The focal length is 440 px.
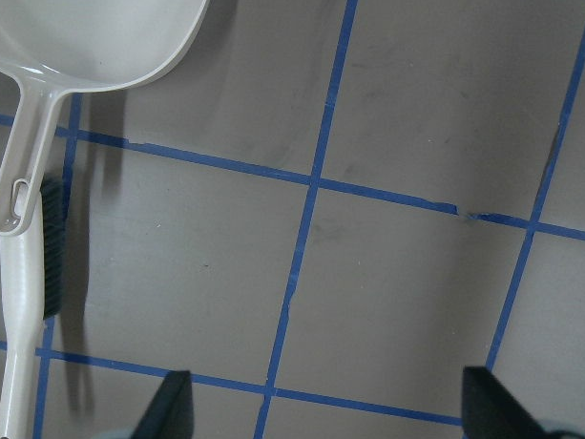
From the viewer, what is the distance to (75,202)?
447 millimetres

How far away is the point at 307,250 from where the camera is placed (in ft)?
1.511

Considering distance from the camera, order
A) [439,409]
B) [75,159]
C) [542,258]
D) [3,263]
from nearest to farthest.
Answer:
[3,263] < [75,159] < [542,258] < [439,409]

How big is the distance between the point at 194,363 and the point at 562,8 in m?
0.519

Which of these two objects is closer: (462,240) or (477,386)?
(477,386)

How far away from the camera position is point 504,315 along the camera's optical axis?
47.9cm

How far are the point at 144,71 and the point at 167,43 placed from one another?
3.4 centimetres

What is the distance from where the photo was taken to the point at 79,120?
1.416 feet

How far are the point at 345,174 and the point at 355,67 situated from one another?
104 mm

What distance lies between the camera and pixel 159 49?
16.49 inches

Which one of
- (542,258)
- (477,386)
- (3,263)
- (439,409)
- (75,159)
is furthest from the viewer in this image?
(439,409)

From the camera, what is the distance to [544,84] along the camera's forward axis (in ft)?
1.421

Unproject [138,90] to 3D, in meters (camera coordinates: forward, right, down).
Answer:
(0.428, -0.149, -0.125)

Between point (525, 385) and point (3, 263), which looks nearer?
point (3, 263)

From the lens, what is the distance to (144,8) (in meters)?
0.413

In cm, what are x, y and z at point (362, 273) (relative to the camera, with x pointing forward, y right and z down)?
(46.7, 7.4, 5.7)

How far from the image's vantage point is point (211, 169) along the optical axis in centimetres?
44.3

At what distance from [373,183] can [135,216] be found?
245 millimetres

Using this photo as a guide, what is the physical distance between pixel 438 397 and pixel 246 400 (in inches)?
8.47

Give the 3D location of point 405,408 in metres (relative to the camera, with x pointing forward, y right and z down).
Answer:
(0.498, 0.127, 0.214)

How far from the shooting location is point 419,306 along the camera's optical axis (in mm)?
475

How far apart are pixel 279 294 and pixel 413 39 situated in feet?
0.948

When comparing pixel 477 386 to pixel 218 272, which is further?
pixel 218 272
